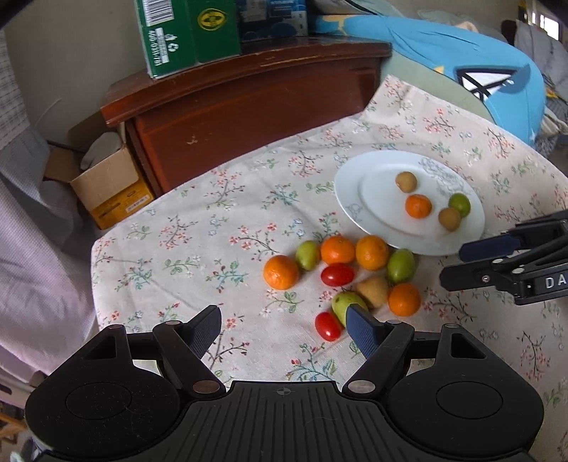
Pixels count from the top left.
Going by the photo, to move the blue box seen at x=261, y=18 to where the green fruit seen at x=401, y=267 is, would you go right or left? right
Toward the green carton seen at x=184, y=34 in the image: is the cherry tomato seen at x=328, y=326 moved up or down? up
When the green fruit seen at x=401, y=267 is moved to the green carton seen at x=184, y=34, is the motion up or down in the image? up
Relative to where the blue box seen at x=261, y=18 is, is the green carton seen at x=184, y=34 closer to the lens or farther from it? closer
